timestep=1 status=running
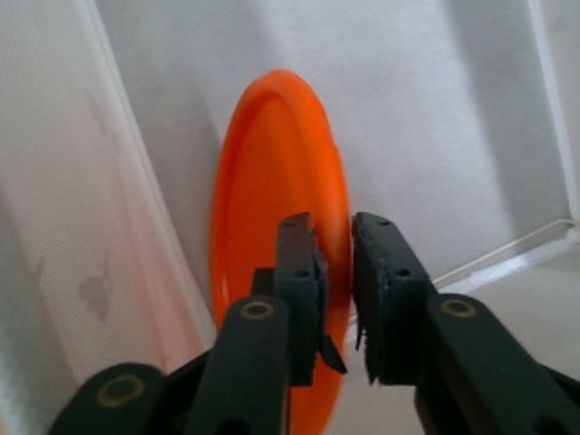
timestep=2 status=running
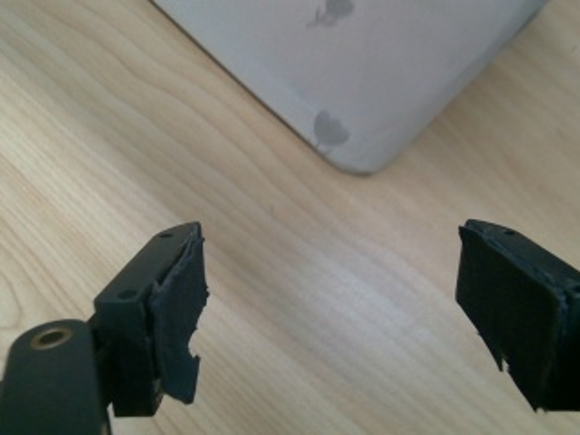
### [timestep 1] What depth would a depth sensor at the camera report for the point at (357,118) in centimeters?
24.8

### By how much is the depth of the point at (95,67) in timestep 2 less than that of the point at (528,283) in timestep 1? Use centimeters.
6.4

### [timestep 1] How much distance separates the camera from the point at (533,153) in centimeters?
26.9

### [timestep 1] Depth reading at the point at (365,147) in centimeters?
25.1

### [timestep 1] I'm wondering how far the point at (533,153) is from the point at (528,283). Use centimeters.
9.1

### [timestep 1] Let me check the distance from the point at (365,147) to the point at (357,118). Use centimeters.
1.9

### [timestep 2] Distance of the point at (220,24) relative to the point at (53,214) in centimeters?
11.7

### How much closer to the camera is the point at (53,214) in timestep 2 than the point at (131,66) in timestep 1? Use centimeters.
5.9

